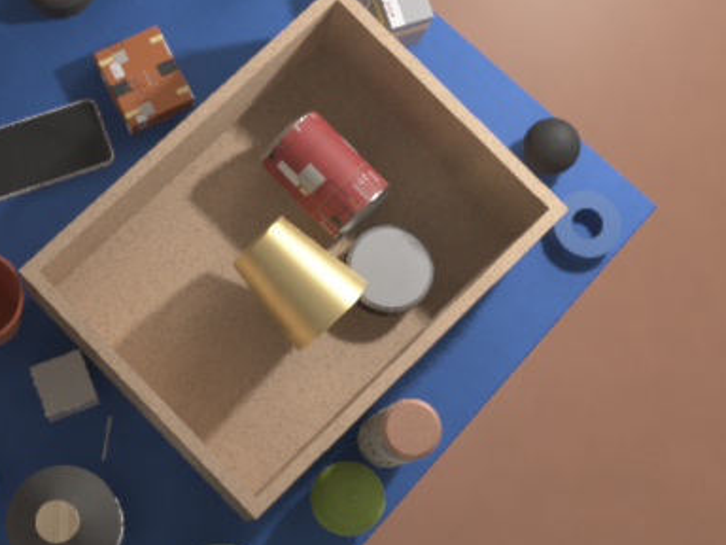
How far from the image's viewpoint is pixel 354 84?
1368mm

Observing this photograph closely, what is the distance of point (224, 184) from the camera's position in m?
1.325

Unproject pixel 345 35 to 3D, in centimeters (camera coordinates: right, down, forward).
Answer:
(-1.8, -22.9, 130.7)

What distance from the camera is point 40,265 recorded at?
1.164 m

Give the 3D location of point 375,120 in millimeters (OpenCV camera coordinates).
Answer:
(12, -153, 1364)

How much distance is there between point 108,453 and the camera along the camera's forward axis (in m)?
1.259

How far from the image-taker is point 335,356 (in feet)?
4.297

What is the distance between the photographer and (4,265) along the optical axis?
117.3 cm

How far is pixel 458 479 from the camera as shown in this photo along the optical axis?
7.185ft

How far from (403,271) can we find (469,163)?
12.2 cm

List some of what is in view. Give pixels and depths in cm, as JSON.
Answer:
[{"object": "phone", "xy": [34, 152], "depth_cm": 129.6}, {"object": "box", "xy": [144, 80], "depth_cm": 130.7}]

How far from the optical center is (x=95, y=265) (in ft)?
4.228
